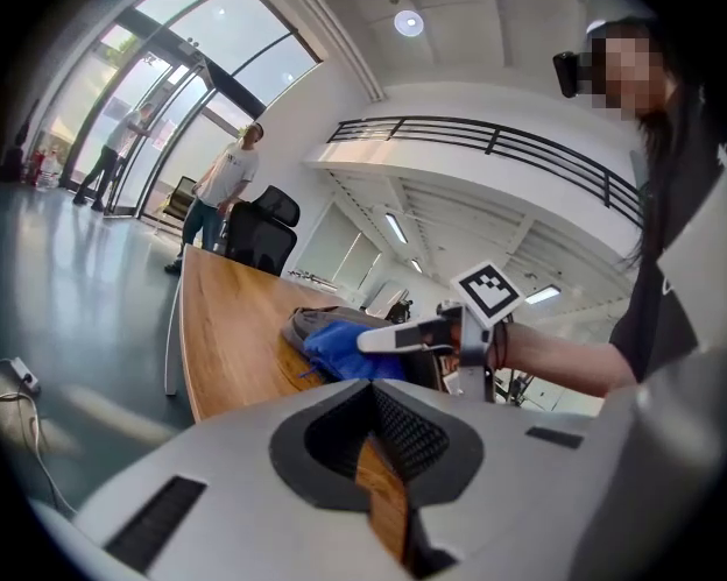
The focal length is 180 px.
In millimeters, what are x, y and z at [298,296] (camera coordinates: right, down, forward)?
(-289, 26, 763)

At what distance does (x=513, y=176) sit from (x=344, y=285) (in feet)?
15.055

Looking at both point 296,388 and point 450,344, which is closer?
point 450,344

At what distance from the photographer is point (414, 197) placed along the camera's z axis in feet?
9.140

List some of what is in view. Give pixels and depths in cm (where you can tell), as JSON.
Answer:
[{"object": "cloth", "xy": [343, 348], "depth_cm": 19.9}, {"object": "backpack", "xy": [319, 323]}]

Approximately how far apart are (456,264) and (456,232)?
1.393 m

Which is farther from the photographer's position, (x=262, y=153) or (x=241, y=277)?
(x=262, y=153)

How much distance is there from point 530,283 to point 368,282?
13.381ft

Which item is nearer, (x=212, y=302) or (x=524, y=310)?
(x=212, y=302)

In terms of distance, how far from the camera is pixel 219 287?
410mm

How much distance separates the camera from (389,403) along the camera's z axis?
84 mm

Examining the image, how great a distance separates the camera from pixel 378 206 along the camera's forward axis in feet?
12.472

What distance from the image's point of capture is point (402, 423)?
72 mm

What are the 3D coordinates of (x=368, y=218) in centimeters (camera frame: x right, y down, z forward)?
(14.1, -204.0, 474.3)

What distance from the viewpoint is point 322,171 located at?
3.416 m

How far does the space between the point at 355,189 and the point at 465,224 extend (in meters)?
2.461

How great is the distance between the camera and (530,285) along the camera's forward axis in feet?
8.837

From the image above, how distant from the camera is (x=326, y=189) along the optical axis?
3726 millimetres
